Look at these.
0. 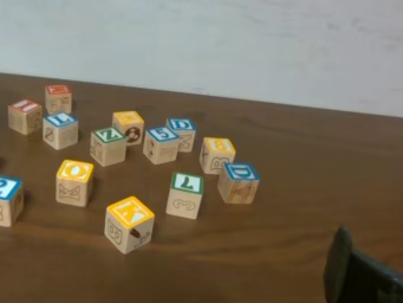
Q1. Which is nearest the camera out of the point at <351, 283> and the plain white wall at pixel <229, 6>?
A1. The point at <351, 283>

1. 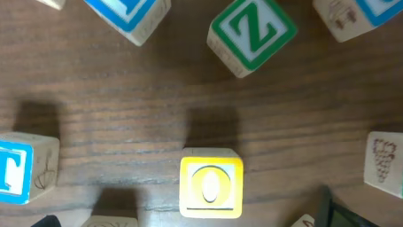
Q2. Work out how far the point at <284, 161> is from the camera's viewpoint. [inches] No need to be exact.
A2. 7 inches

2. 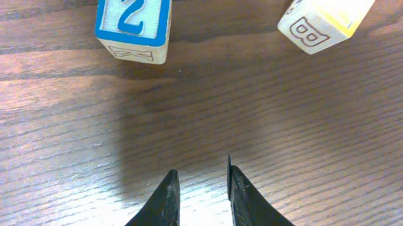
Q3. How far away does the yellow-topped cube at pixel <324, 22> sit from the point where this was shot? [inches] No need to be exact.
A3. 4 inches

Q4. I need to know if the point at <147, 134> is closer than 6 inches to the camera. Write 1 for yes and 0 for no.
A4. 1

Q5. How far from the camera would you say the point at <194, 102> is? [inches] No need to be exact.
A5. 5 inches

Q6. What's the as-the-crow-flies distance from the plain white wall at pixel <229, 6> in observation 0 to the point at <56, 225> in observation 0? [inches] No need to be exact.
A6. 16 inches

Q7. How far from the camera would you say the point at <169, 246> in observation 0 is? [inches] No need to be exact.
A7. 13 inches

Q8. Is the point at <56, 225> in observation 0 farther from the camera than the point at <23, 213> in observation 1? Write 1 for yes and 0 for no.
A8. 1

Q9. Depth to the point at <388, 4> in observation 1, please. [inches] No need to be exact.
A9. 5 inches

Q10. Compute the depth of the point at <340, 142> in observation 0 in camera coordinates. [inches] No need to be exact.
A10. 22 inches

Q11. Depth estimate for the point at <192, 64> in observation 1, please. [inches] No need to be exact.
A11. 7 inches

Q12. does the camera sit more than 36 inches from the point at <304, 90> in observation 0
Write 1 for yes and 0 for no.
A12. 0

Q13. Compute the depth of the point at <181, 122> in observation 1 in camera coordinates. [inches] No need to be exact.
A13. 7 inches

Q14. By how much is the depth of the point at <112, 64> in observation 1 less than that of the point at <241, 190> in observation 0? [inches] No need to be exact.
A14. 9 inches

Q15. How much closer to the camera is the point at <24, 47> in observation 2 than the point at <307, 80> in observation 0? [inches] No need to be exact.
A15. 21 inches

